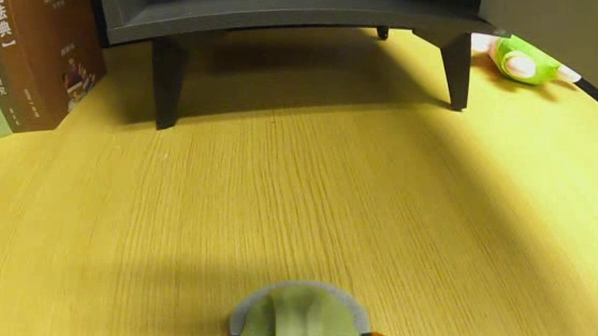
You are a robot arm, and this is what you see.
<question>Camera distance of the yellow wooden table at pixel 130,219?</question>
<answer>The depth is 245 mm.</answer>
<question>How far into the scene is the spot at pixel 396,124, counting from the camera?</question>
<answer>Maybe 347 mm.</answer>
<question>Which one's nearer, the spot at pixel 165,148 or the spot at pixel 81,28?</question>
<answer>The spot at pixel 165,148 is nearer the lens.</answer>
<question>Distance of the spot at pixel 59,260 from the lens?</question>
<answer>The spot at pixel 59,260 sits about 209 mm away.</answer>
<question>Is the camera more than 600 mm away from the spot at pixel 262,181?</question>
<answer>Nope.</answer>
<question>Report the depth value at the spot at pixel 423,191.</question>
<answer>About 271 mm.</answer>
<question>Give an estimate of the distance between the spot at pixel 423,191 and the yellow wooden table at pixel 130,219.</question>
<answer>It comes to 239 mm.</answer>
